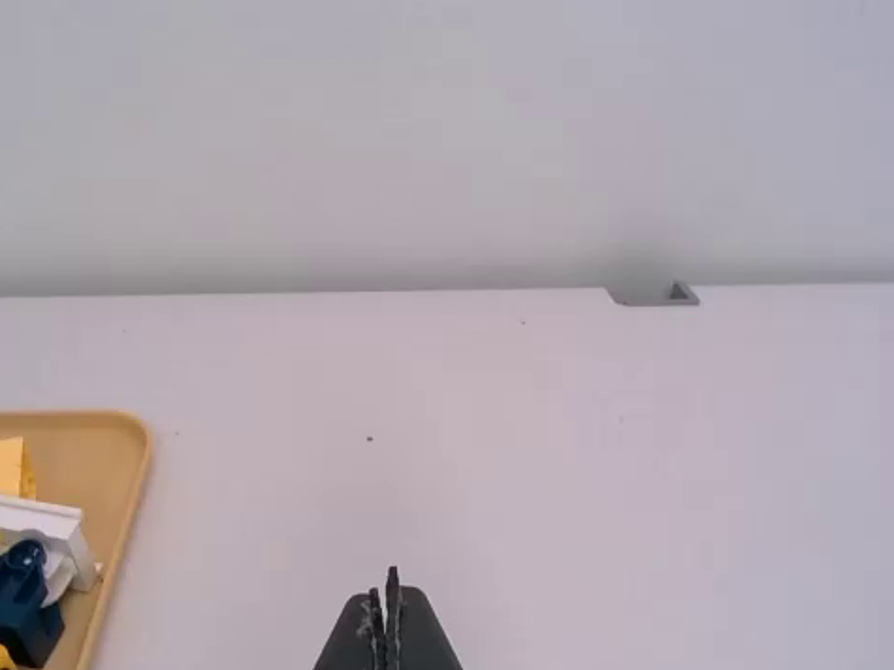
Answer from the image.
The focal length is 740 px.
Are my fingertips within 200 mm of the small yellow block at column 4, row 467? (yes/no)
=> No
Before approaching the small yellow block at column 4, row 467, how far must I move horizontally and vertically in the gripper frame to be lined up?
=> 175 mm left, 125 mm down
